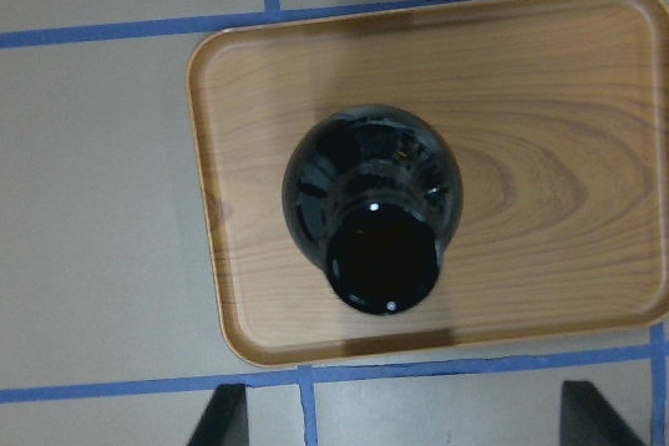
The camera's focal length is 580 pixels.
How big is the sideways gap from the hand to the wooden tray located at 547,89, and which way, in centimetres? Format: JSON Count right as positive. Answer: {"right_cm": 11.2}
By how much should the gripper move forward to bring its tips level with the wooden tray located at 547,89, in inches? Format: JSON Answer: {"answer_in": 8.9}
